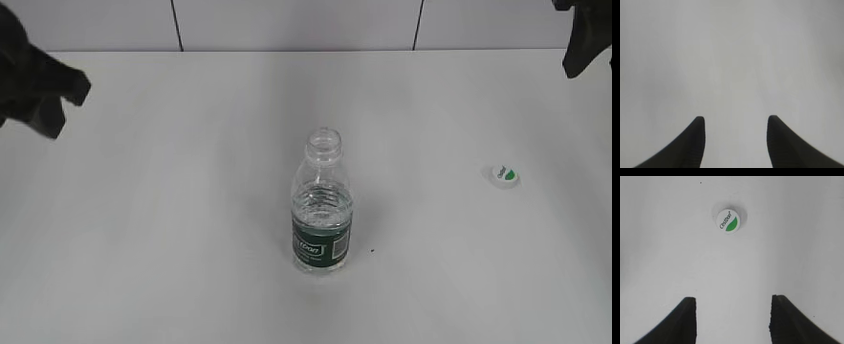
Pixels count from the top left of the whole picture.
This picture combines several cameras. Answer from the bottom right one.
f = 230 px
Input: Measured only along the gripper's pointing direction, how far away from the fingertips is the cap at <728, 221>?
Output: About 17.6 centimetres
